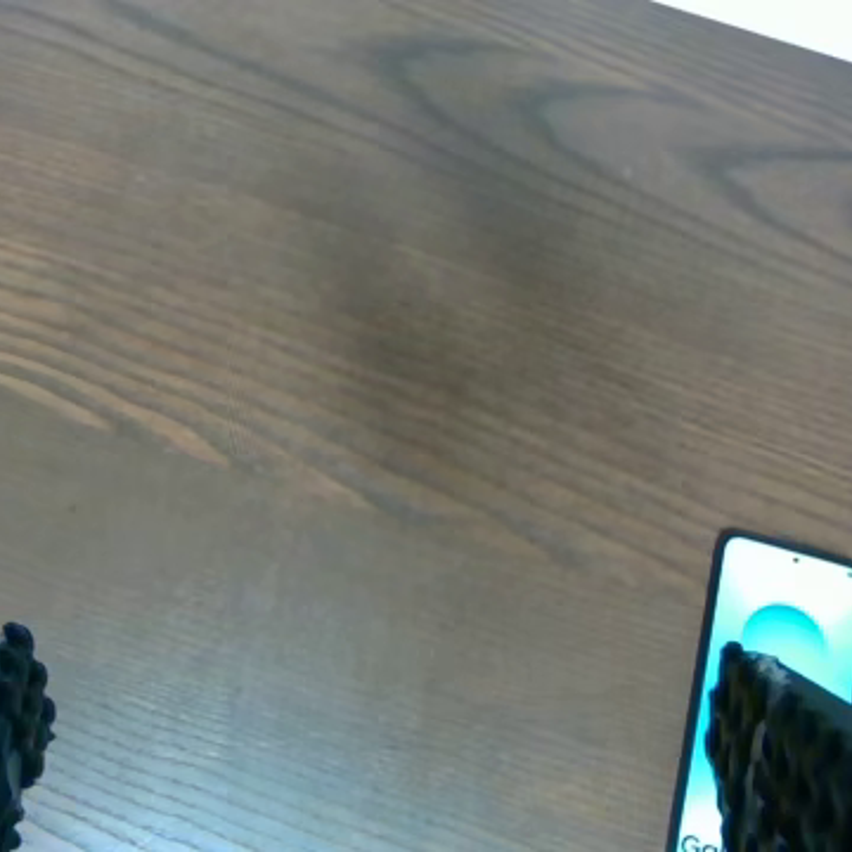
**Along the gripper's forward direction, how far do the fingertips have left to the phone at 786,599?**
About 226 mm.

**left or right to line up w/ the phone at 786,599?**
From what I can see, right.

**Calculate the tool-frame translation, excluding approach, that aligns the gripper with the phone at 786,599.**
Move 195 mm to the right and 166 mm down.

